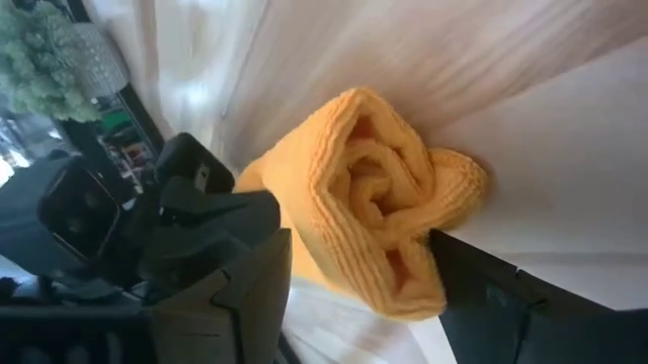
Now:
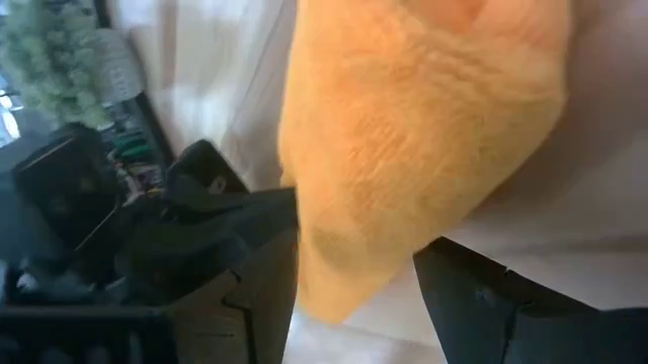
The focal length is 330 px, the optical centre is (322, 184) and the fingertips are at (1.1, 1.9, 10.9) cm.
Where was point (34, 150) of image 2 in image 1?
[46, 186]
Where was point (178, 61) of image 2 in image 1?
[160, 52]
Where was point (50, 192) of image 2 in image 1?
[63, 216]
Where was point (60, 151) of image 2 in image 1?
[63, 180]
